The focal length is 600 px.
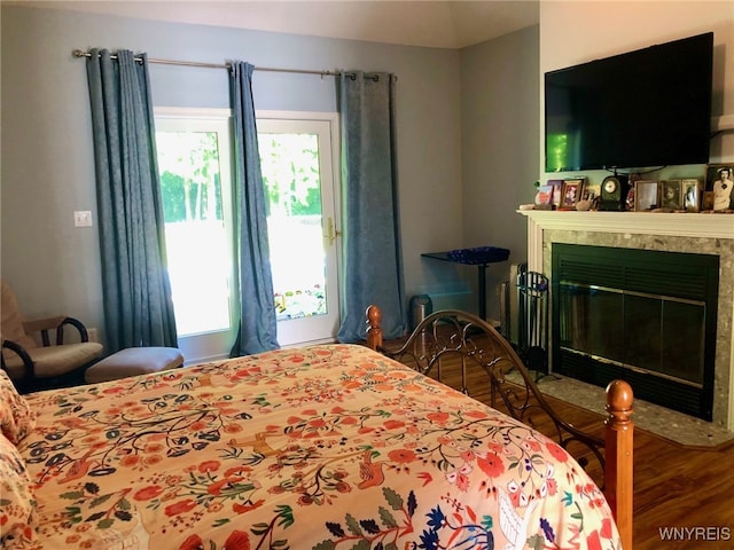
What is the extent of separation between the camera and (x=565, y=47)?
4039 mm

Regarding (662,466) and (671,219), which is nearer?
(662,466)

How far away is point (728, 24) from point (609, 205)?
113 centimetres

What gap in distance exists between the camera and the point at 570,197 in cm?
405

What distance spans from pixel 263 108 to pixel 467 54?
2.09 m

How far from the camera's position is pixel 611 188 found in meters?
3.72

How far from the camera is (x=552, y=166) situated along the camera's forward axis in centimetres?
414

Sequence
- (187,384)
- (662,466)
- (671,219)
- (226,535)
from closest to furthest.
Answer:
(226,535), (187,384), (662,466), (671,219)

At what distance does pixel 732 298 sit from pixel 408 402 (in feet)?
7.21

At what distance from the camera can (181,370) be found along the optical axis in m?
2.40

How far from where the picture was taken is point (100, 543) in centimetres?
124

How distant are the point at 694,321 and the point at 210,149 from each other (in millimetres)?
3558

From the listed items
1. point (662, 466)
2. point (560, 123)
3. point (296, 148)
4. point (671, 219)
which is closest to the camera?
point (662, 466)

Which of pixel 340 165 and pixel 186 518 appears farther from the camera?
pixel 340 165

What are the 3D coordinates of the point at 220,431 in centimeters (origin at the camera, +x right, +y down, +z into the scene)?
(-43, 46, 178)

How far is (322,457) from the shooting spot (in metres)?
1.56

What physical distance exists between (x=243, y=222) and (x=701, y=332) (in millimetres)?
3225

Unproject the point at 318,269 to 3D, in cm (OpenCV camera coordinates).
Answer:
(-43, -5, 529)

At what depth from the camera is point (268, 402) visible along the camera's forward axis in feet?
6.59

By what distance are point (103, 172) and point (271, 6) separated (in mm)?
1776

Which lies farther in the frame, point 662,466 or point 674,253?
point 674,253

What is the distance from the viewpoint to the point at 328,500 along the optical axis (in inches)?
53.2

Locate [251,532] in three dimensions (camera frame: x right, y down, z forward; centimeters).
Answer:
(-24, 54, 126)
